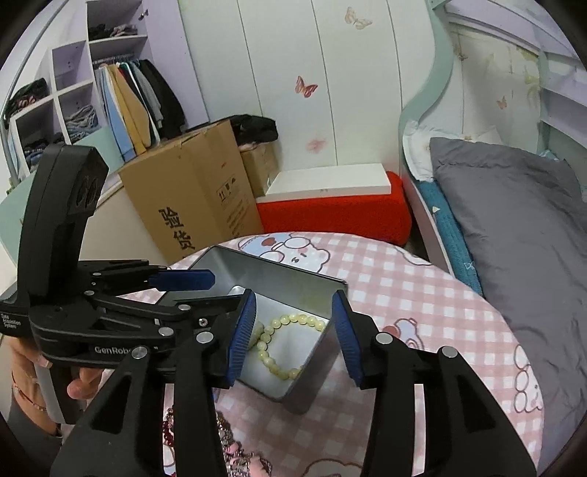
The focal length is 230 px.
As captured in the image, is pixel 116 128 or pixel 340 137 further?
pixel 340 137

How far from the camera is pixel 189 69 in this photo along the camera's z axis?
953mm

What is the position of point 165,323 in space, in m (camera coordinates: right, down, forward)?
(-0.064, 0.042, 0.095)

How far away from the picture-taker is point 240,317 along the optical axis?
9.3cm

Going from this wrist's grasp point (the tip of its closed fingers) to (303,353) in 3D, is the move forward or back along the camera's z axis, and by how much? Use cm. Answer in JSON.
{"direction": "forward", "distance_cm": 5.0}

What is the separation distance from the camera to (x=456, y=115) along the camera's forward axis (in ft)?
2.893

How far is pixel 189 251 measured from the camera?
3.070ft

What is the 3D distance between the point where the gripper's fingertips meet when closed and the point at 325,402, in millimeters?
96

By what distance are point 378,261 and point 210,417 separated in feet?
0.764

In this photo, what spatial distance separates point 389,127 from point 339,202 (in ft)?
1.786

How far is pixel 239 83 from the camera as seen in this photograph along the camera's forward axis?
104.1 centimetres

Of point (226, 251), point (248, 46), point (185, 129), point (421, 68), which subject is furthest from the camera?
point (185, 129)

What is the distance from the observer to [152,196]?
769 millimetres

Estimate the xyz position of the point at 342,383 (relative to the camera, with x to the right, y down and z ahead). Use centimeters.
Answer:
(3.9, 11.7, 15.3)

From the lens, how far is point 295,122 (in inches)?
45.62

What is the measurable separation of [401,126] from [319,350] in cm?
125.6

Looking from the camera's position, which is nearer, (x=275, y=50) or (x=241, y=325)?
(x=241, y=325)

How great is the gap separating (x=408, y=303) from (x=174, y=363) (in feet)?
0.671

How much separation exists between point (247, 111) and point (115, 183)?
82.3cm

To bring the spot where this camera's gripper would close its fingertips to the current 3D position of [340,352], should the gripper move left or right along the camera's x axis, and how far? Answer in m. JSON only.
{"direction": "right", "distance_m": 0.040}

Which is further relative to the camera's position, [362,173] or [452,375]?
[362,173]

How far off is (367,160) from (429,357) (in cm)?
131.5

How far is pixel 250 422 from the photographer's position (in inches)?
5.38

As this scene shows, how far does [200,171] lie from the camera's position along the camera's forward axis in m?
0.689

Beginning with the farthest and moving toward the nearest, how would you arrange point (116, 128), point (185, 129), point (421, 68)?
point (185, 129) > point (421, 68) > point (116, 128)

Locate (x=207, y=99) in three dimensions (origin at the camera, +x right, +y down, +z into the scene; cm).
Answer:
(-51.6, -84.3, 112.1)

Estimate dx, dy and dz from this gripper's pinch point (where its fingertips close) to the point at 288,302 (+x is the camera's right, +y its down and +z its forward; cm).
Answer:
(-0.5, 2.7, 8.9)
